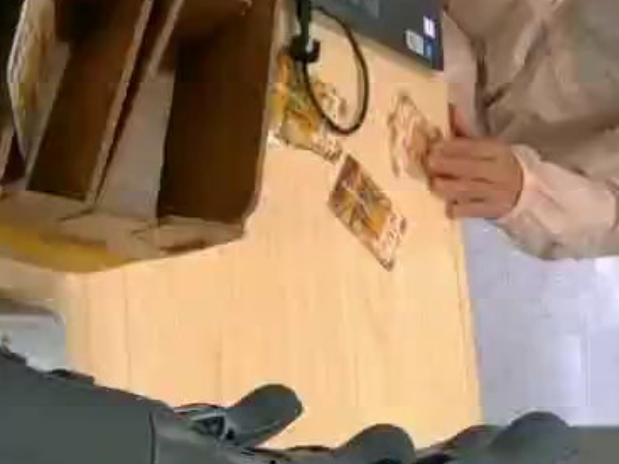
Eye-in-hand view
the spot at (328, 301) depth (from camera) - 508 mm
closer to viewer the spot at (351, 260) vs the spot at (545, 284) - the spot at (351, 260)
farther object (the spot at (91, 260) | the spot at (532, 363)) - the spot at (532, 363)
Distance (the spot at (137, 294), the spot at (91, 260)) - 64 mm
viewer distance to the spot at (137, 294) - 397 mm
